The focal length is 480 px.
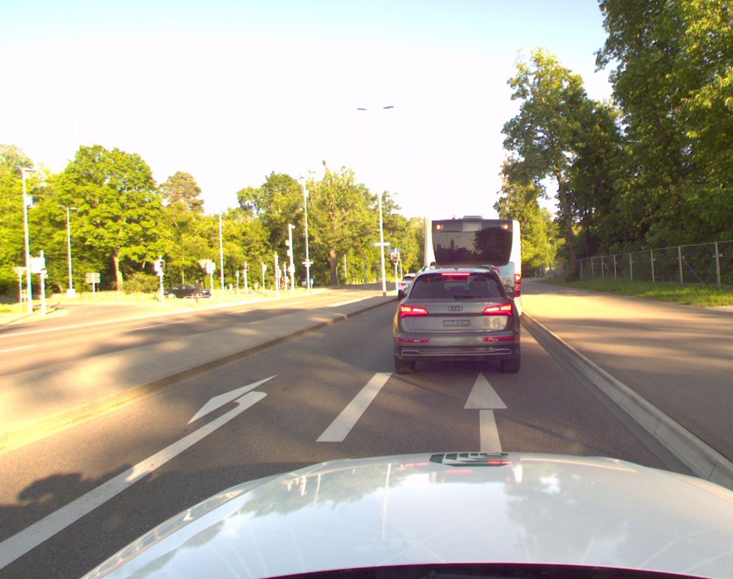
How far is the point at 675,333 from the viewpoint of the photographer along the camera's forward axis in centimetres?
818

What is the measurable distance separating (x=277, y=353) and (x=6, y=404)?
164 inches

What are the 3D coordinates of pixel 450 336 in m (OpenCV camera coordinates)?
(1.19, 0.63, 6.52)

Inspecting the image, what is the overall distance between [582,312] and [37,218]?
78618 mm

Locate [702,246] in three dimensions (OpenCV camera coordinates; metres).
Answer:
(17.64, -2.20, 22.33)

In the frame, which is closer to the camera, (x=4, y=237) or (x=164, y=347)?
(x=164, y=347)

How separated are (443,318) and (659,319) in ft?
23.0

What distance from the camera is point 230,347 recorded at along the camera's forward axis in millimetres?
10274

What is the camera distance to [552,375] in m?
6.68

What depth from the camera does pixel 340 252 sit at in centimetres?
7062

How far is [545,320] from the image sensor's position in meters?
12.1

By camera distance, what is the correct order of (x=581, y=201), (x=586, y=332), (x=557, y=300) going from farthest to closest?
1. (x=581, y=201)
2. (x=557, y=300)
3. (x=586, y=332)

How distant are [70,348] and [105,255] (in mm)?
70467

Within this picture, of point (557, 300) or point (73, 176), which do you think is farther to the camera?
point (73, 176)

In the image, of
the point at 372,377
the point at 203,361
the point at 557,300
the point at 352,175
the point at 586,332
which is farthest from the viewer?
the point at 352,175

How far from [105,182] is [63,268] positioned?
14580 millimetres

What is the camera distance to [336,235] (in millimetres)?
69707

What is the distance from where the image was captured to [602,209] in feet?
115

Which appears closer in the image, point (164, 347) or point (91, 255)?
point (164, 347)

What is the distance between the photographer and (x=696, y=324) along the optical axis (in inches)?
360

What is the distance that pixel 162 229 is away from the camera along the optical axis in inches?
3151

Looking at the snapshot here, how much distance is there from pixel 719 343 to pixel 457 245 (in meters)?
6.56

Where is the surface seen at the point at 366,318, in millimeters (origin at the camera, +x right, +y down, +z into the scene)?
(190, 974, 17069)
